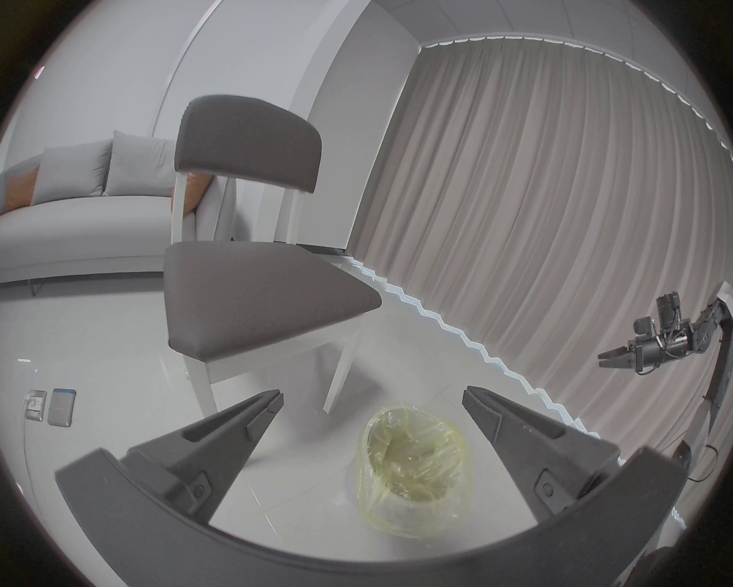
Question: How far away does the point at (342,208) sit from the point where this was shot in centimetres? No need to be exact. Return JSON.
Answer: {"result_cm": 200}

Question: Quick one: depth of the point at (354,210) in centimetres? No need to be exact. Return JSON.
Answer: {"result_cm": 212}

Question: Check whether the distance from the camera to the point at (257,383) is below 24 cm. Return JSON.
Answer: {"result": false}

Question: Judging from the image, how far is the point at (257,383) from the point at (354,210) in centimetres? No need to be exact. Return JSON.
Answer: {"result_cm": 199}

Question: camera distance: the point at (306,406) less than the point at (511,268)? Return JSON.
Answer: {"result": true}

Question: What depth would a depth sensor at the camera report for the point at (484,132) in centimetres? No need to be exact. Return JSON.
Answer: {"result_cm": 117}

